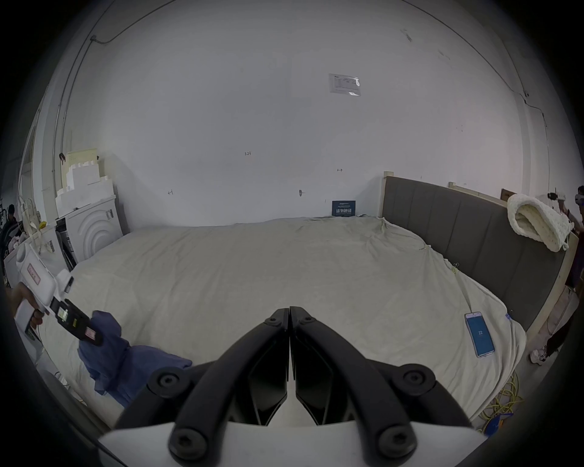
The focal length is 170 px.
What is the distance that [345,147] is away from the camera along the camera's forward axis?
1039 millimetres

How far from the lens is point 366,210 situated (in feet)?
3.96

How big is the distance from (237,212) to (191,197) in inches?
14.90

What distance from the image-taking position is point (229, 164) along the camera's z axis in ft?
3.42

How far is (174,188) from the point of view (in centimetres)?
107.0

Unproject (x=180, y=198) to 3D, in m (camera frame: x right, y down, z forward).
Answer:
(-0.829, -0.262, 1.099)

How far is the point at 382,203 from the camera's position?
1.10 m

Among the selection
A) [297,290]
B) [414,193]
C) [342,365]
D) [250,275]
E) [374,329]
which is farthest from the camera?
[414,193]

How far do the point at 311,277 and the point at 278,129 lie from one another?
3.052 ft

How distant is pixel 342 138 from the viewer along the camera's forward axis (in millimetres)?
1017

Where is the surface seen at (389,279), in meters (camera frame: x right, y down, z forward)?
(0.316, 0.150, 0.496)

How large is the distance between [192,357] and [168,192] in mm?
1226

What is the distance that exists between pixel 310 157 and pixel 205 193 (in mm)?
762

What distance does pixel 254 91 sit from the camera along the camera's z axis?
2.837 ft

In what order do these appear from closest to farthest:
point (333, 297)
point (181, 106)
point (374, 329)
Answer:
point (374, 329) → point (333, 297) → point (181, 106)

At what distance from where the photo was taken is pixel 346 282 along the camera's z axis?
1.694ft

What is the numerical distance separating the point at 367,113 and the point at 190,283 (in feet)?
4.62

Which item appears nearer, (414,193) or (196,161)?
(414,193)

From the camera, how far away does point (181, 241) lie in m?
0.86

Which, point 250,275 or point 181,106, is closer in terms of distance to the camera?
point 250,275

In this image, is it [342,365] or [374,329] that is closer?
[342,365]

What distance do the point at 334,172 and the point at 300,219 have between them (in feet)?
1.30

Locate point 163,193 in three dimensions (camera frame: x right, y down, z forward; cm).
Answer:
(-99.2, -31.2, 107.3)
